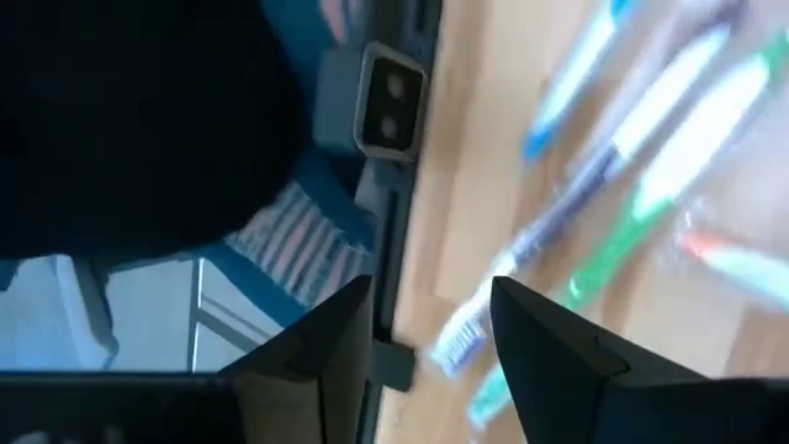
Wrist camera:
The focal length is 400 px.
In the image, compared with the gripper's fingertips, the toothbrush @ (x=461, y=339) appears lower.
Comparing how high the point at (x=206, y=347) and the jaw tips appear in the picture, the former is lower.
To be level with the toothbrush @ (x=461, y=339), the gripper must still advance 0.072 m.
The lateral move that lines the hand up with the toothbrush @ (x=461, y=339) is 0.023 m right.
